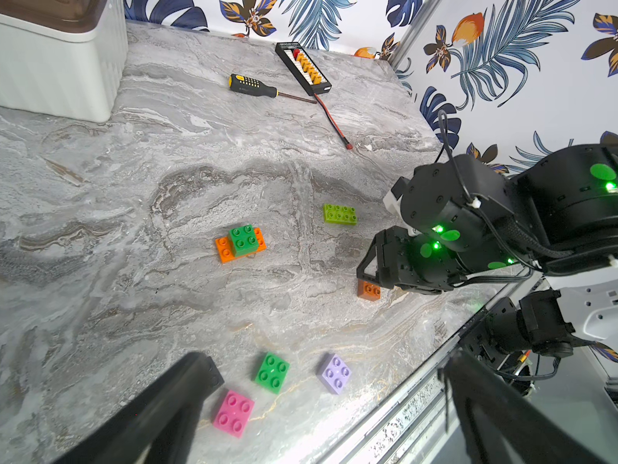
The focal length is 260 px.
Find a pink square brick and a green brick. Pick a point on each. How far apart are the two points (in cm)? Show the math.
Pink square brick: pixel (235, 410), depth ≈ 27.7 cm
Green brick: pixel (271, 374), depth ≈ 30.5 cm
Difference across the image ≈ 3.8 cm
Depth difference = 30.5 - 27.7 = 2.8 cm
Distance = sqrt(difference across the image^2 + depth difference^2) = sqrt(3.8^2 + 2.8^2) = 4.7 cm
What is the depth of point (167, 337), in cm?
29.3
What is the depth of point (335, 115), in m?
0.60
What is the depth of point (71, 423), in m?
0.23
